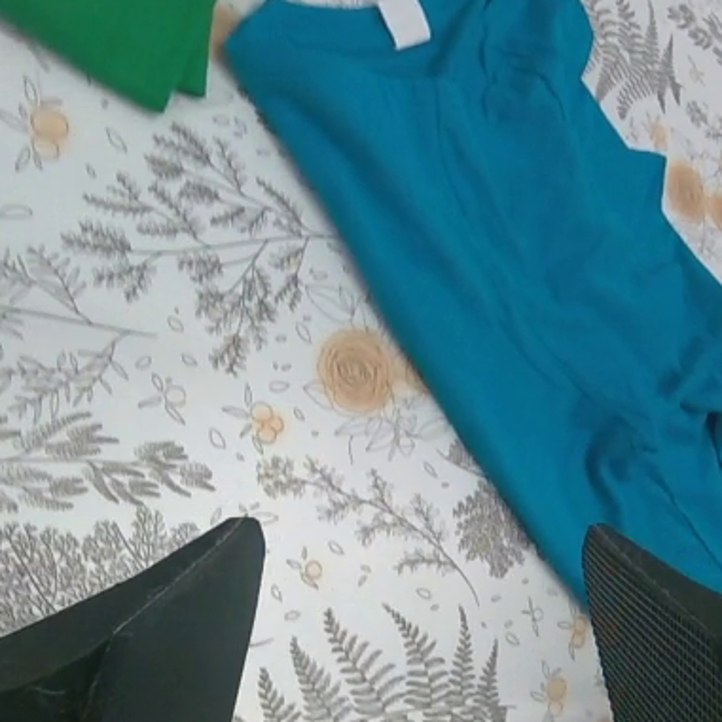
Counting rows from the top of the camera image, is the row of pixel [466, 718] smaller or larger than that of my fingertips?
Larger.
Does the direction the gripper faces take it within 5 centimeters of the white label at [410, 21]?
Yes.
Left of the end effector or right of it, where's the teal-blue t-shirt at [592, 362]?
right
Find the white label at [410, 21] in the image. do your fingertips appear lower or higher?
Lower.
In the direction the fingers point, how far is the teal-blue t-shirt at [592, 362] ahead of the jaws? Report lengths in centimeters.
22.3
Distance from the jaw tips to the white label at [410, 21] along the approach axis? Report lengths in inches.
12.8
